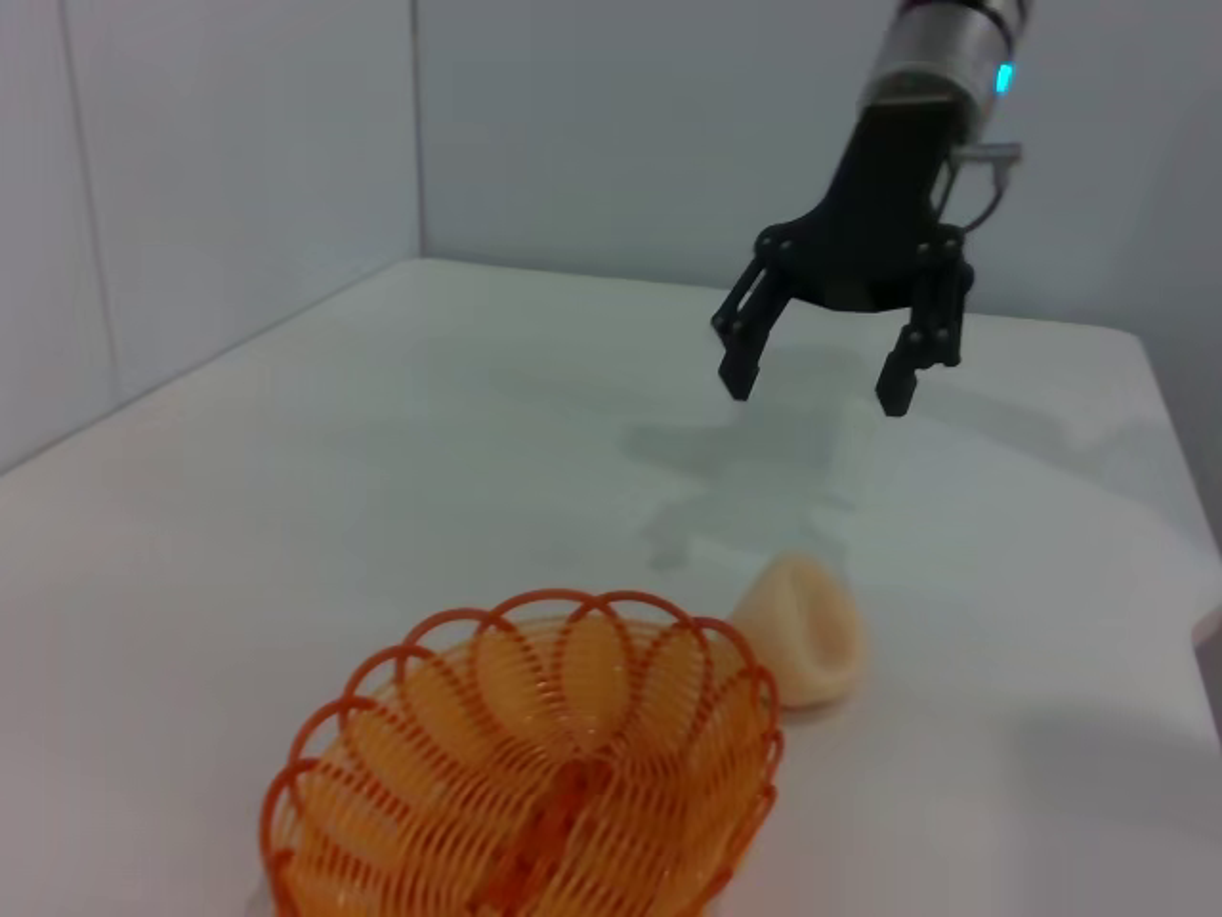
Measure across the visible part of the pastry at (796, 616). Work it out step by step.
Actual size ~ 5.4 cm
Edge pixels: (766, 567), (845, 696)
Apparent size = sqrt((845 - 766)**2 + (696 - 567)**2) = 151 px
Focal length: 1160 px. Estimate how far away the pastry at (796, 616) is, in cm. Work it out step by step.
Depth = focal length * actual size / apparent size = 1160 * 5.4 / 151 = 41.5 cm
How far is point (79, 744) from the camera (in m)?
0.399
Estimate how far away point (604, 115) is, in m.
0.870
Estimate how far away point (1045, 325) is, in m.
0.836
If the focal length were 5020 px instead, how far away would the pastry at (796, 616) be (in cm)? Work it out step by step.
Depth = focal length * actual size / apparent size = 5020 * 5.4 / 151 = 179.5 cm
